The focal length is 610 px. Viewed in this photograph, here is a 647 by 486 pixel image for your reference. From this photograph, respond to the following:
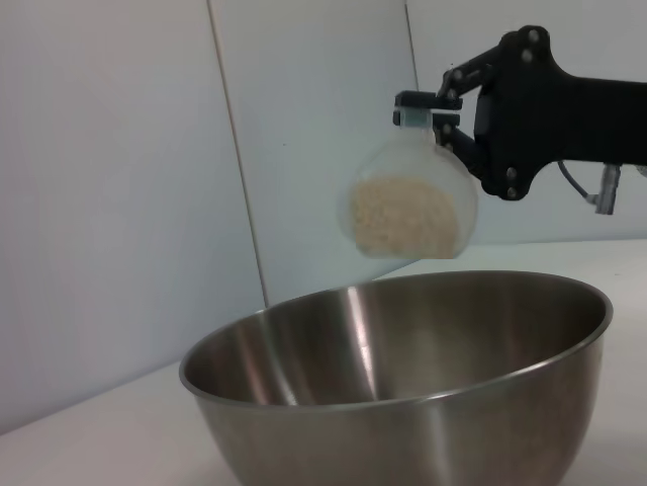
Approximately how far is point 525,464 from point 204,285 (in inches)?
20.49

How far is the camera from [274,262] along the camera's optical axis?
0.781 meters

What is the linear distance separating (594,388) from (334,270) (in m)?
0.611

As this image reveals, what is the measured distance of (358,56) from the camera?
0.905 meters

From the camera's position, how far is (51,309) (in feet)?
1.925

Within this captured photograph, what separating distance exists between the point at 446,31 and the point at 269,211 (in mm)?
419

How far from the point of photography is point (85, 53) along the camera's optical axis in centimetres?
61.7

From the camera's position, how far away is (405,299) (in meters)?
0.404

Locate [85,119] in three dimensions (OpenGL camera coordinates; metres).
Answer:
(-0.229, 0.125, -0.615)

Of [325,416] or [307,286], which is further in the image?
[307,286]

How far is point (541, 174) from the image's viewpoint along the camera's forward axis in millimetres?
899

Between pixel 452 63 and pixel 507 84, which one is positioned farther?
pixel 452 63

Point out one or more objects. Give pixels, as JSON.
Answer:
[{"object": "grain cup", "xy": [409, 203]}]

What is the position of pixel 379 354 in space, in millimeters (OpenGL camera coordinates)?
(41, -71, -401)

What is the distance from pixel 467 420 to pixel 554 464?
5.3 centimetres

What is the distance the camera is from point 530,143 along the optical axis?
1.058ft

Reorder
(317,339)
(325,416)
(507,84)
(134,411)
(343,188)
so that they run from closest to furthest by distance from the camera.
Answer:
(325,416) → (507,84) → (317,339) → (134,411) → (343,188)

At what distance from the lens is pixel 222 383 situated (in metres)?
0.328
